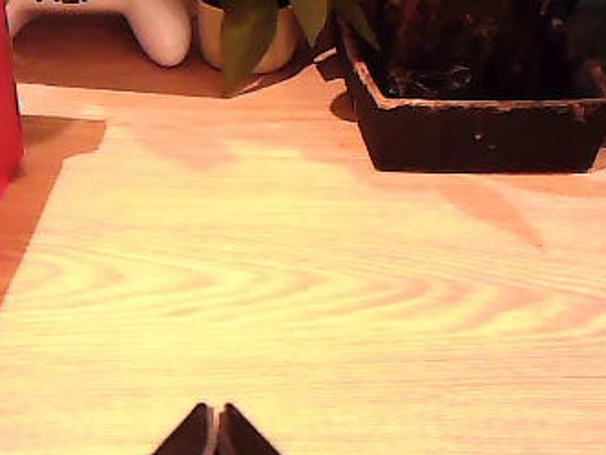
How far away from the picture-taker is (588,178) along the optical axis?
45.8 cm

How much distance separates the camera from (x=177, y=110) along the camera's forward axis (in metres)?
0.495

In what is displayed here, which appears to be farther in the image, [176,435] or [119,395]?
[119,395]

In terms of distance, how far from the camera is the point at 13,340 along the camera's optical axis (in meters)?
0.318

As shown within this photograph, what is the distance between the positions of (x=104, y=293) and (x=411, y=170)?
0.605 feet

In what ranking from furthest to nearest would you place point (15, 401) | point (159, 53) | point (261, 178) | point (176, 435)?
point (159, 53) → point (261, 178) → point (15, 401) → point (176, 435)

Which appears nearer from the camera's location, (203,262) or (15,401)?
(15,401)

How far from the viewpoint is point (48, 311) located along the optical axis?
333 mm

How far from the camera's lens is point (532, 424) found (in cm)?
30.5

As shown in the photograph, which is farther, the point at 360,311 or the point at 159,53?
the point at 159,53

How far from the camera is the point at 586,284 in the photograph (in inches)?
14.92

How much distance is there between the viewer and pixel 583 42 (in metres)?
0.486

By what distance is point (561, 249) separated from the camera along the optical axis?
0.400 m

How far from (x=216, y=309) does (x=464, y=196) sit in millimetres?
156

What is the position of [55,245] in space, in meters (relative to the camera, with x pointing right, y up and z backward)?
(-0.114, -0.008, -0.373)

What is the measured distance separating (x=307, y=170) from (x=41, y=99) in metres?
0.177

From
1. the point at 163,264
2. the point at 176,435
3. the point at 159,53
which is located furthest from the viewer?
the point at 159,53

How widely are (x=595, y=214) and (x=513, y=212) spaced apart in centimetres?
3.9

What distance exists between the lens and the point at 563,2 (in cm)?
55.4

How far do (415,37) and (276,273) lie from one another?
7.38 inches

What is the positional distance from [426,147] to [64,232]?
189 mm

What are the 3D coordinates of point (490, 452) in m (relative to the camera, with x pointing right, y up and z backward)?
(0.063, -0.077, -0.293)

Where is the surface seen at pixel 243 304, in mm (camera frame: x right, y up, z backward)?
(-25, -32, -348)
